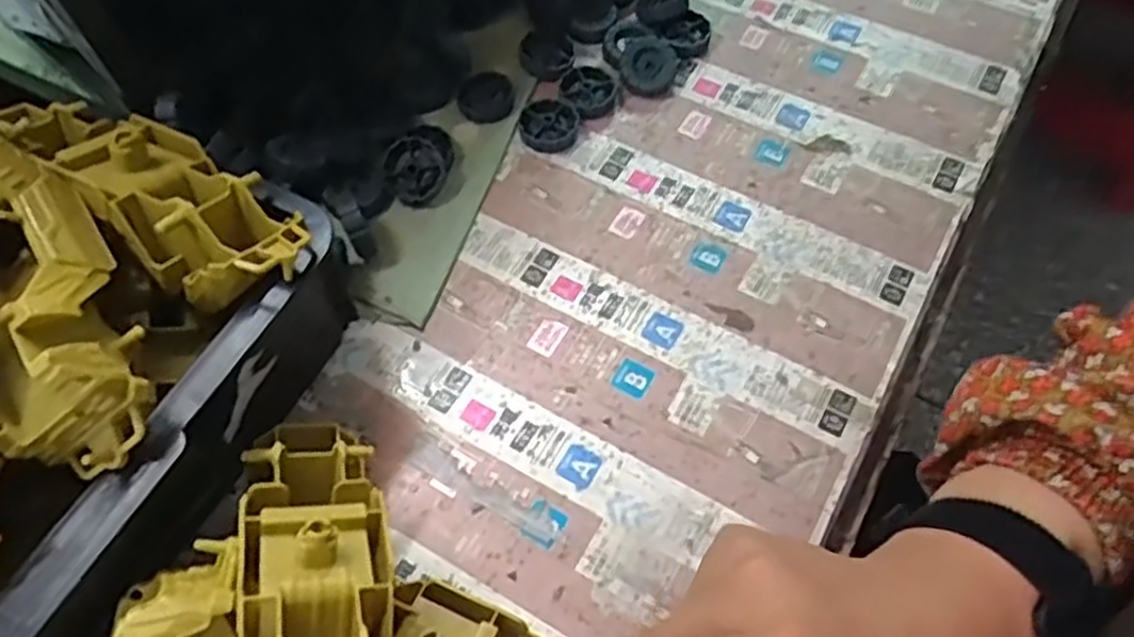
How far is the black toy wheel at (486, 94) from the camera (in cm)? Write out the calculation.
Edge pixels: (456, 98), (515, 97)
True size ≈ 4.0 cm
Size in pixels = √((515 - 456)² + (98 - 97)²) = 59 px
Focal length ≈ 810 px
Depth = focal length · true size / size in pixels = 810 · 4.0 / 59 = 54.9 cm
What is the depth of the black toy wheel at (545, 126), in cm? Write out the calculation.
Edge pixels: (517, 123), (580, 123)
True size ≈ 4.2 cm
Size in pixels = 580 - 517 = 63 px
Depth = focal length · true size / size in pixels = 810 · 4.2 / 63 = 54.0 cm
